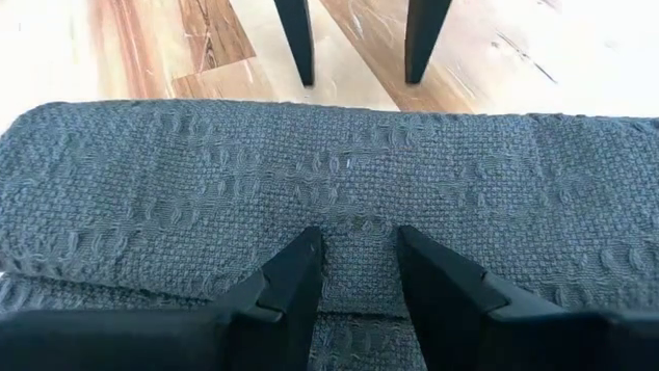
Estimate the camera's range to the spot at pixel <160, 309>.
The spot at pixel <160, 309> sits about 10.4 cm away.
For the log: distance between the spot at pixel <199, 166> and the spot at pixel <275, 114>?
My estimate is 3.4 cm.
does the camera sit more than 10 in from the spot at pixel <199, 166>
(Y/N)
N
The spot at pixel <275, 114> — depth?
It's about 13.0 cm away.
